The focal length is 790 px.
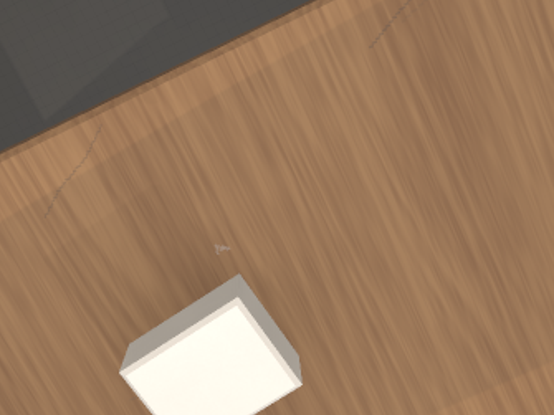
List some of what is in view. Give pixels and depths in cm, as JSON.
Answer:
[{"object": "block", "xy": [212, 366], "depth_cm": 21.8}]

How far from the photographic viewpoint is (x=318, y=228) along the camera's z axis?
0.231 m

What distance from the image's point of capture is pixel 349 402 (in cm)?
24.6

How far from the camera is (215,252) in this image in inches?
9.14

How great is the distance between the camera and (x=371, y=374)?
9.59 inches
